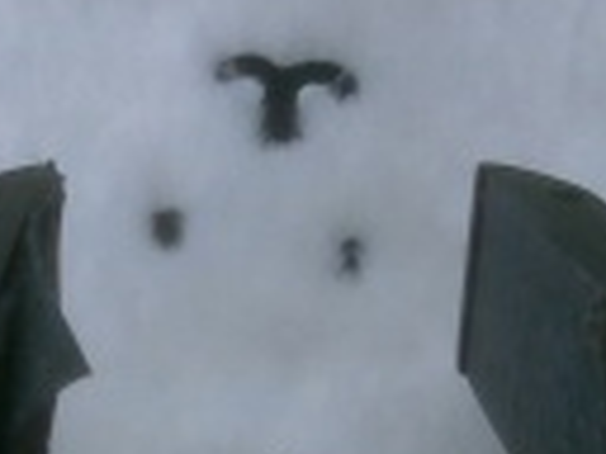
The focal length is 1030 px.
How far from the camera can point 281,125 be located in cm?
16.7

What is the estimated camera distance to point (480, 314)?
10.9 cm

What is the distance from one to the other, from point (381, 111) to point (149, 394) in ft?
0.194

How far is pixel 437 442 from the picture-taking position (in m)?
0.127

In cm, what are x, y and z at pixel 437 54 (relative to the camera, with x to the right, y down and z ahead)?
(2.1, -2.8, 17.1)

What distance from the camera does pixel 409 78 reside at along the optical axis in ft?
0.557

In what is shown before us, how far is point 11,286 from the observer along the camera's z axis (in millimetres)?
80

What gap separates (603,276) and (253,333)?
0.237ft

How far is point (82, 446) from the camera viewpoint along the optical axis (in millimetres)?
141

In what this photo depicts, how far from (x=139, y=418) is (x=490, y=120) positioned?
0.072m

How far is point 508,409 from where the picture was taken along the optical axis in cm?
9.9

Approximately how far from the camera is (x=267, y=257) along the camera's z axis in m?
0.157

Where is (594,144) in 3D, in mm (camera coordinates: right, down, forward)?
(44, -13, 163)

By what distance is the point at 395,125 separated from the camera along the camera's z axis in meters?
0.167

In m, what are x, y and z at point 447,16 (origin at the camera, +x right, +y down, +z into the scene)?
(0.023, -0.035, 0.172)
